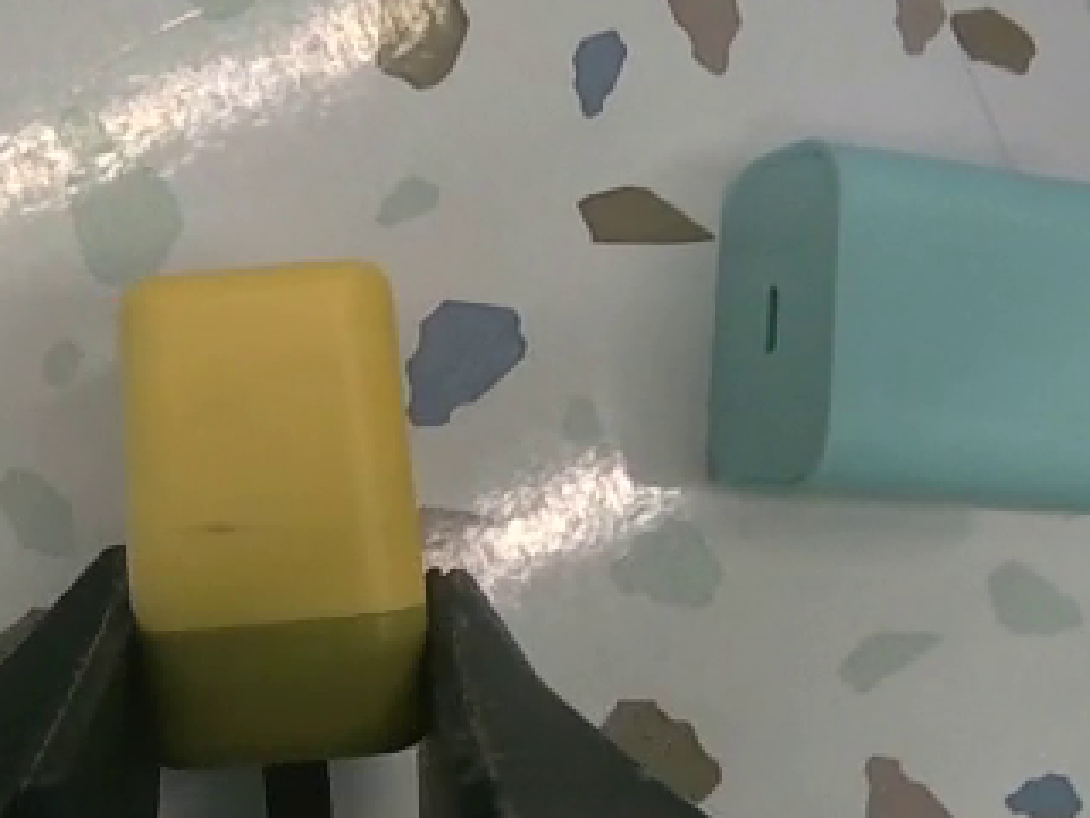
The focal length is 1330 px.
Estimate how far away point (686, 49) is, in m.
0.175
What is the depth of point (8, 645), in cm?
15.0
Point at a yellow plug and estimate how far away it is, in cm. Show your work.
Position in the image: (270, 512)
Endpoints: (251, 272), (292, 761)
Size in pixels = sqrt((292 - 251)**2 + (761 - 272)**2) = 491 px
Real size ~ 4.6 cm
Depth = focal length * real size / size in pixels = 1330 * 4.6 / 491 = 12.5 cm
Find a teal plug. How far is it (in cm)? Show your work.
Position in the image: (924, 315)
Endpoints: (922, 500), (950, 161)
Size in pixels = sqrt((950 - 922)**2 + (500 - 161)**2) = 340 px
Real size ~ 4.0 cm
Depth = focal length * real size / size in pixels = 1330 * 4.0 / 340 = 15.6 cm
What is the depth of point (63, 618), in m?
0.119
